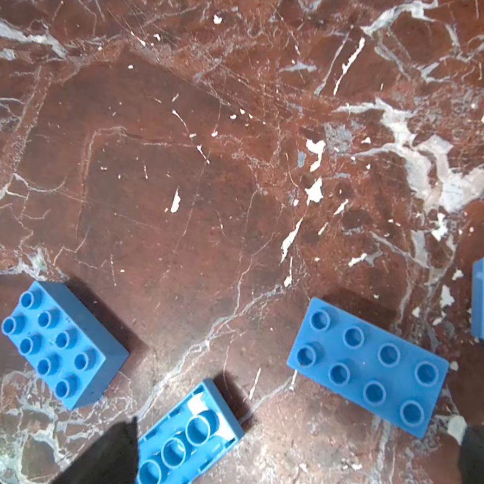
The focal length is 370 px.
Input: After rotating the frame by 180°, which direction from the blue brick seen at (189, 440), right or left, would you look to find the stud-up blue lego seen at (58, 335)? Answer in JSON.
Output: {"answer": "right"}
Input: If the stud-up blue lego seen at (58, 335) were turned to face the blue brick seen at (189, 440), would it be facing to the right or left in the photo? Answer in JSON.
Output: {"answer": "right"}
